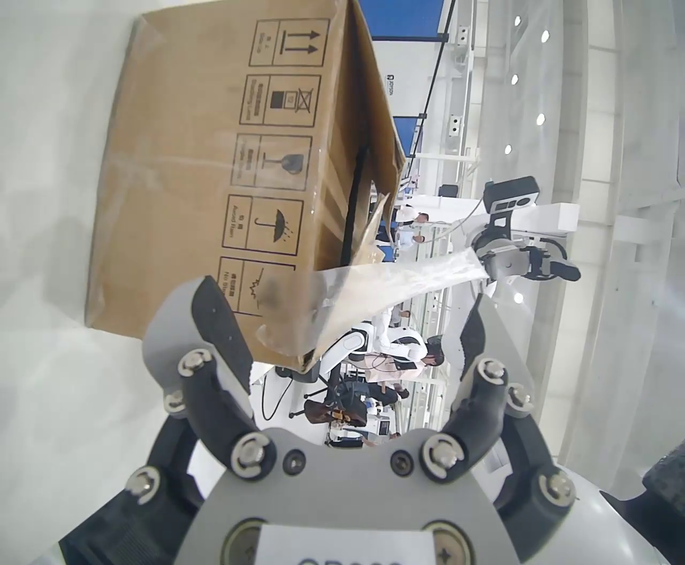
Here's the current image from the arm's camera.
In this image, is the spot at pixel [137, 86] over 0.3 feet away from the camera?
Yep.

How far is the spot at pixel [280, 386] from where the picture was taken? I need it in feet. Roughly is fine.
7 feet, roughly.

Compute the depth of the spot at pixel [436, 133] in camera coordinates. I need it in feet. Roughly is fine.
18 feet.

